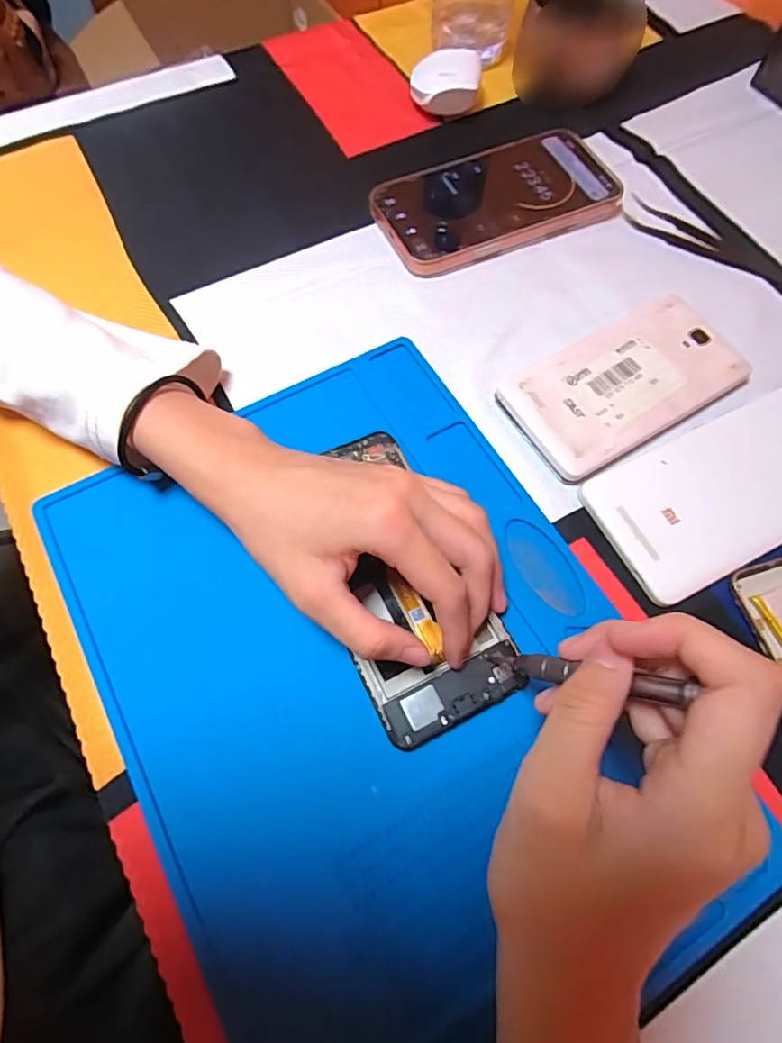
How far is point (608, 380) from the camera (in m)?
0.300
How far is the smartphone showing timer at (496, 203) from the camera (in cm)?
36.6
